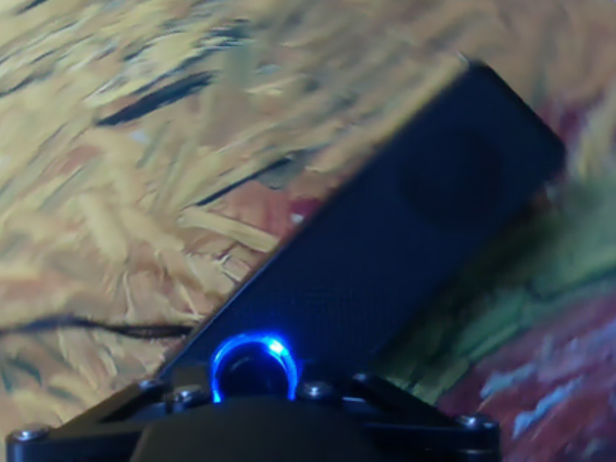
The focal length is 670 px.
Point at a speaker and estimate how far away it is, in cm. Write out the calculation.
Location: (336, 292)
Endpoints: (317, 213), (416, 312)
Size in the image = √((416 − 317)² + (312 − 213)²) = 140 px
Physical size ≈ 5.6 cm
Distance = focal length × physical size ÷ size in the image = 670 × 5.6 ÷ 140 = 26.8 cm
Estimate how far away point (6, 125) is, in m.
0.33
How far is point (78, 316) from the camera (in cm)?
32.4
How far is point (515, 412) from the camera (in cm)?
32.0
